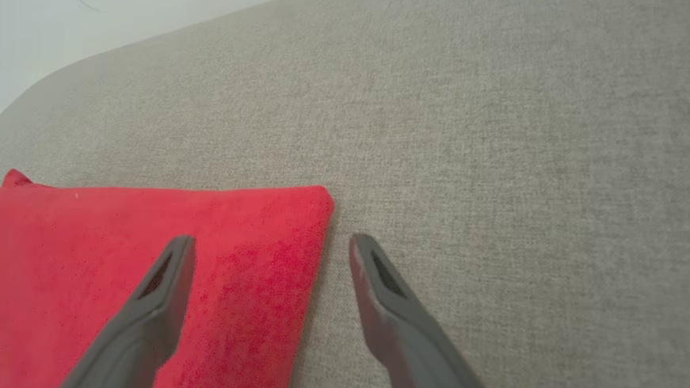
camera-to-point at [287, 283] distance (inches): 5
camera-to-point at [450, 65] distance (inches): 7
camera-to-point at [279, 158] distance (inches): 6
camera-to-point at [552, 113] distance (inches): 5
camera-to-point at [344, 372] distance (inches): 4
